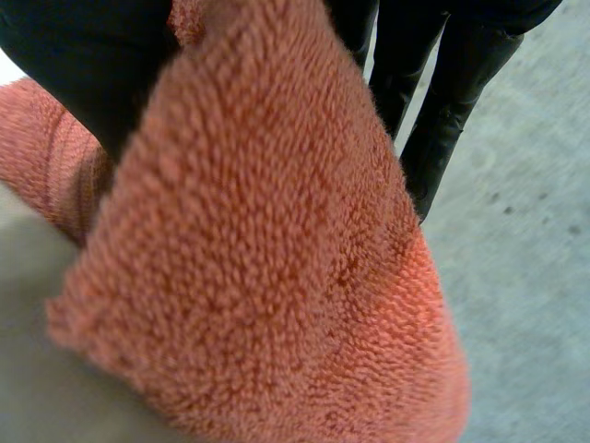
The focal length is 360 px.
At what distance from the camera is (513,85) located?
430 mm

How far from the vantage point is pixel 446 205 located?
18.37 inches

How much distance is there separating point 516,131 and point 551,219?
0.113 meters

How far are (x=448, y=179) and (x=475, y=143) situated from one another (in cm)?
5.3

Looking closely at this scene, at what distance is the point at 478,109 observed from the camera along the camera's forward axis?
0.444m

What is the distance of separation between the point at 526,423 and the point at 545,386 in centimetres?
5.7

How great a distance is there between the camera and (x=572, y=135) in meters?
0.417

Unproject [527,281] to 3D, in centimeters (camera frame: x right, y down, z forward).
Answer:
(29.3, 7.8, 44.7)

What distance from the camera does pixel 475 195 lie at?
455 mm

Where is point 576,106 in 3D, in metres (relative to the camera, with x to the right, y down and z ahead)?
(0.327, -0.128, 0.413)

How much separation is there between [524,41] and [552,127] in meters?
0.106

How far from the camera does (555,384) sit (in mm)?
451

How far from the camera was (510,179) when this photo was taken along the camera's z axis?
1.448 feet

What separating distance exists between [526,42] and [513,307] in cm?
32.0

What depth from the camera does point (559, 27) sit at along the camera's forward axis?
410 mm

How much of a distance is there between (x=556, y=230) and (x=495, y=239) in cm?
6.7

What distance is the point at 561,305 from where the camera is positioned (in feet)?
1.440

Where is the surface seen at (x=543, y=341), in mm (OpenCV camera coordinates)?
(315, 153, 449)
